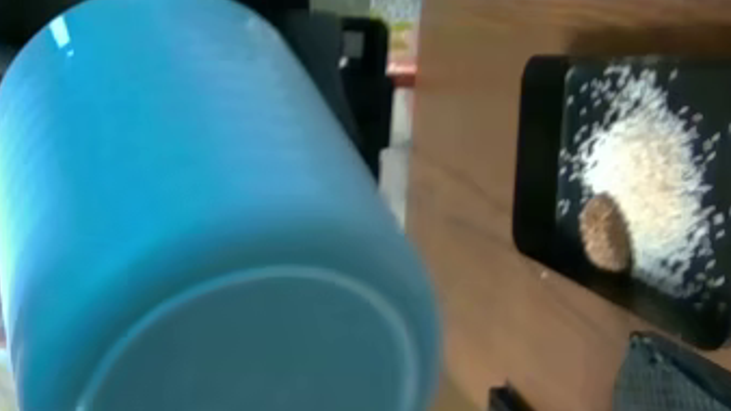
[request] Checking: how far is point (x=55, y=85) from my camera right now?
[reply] Approximately 11.4 centimetres
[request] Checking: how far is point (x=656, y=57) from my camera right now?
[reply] Approximately 55.5 centimetres
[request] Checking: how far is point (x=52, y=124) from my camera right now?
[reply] Approximately 10.6 centimetres
